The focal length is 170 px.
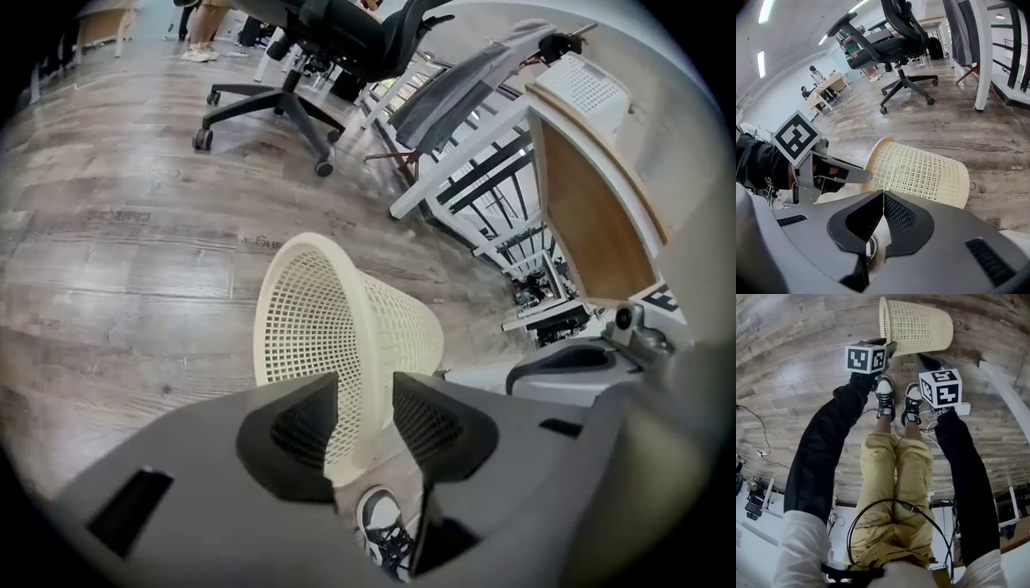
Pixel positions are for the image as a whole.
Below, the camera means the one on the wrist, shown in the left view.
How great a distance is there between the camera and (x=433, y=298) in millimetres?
665

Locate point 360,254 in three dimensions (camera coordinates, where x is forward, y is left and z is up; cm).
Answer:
(50.6, 2.0, 10.5)

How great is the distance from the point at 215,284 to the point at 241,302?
2.36 inches

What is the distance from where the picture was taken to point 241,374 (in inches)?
9.17

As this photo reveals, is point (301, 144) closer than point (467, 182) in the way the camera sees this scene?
Yes

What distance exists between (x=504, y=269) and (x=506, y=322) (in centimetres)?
141.1

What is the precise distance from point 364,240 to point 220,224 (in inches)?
15.72

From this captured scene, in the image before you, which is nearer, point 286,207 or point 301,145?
point 286,207

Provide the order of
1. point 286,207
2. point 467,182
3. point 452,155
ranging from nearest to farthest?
1. point 286,207
2. point 452,155
3. point 467,182

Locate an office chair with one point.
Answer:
[337,37]

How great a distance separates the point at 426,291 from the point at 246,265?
1.952ft

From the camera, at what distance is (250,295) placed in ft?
0.946

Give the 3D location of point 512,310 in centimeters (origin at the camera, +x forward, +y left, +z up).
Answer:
(183.2, -186.1, -26.0)

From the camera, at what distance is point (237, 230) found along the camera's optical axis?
30.9 centimetres

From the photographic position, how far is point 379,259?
0.555 metres

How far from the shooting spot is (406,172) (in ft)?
3.451

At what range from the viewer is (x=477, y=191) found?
0.927m

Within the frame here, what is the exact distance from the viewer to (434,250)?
85.3 centimetres
